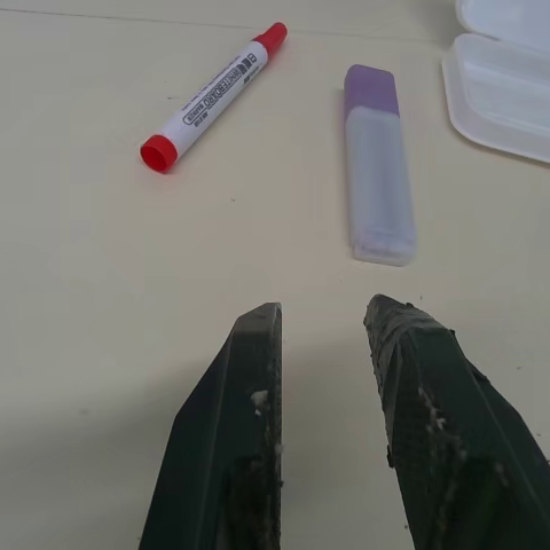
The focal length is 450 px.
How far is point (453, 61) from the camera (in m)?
0.283
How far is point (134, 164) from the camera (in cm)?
19.2
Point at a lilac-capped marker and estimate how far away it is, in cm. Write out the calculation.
Position in the image: (378, 162)
Opposite edges: (345, 167), (407, 164)
Apparent span = √((407 − 345)² + (167 − 164)²) = 62 px
Actual span ≈ 2.8 cm
Distance = focal length × actual span / apparent span = 450 × 2.8 / 62 = 20.3 cm
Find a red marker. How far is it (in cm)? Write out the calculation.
Position in the image: (211, 95)
Opposite edges: (205, 85), (227, 107)
Apparent span = √((227 − 205)² + (107 − 85)²) = 31 px
Actual span ≈ 1.4 cm
Distance = focal length × actual span / apparent span = 450 × 1.4 / 31 = 20.3 cm
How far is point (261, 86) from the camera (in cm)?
23.8
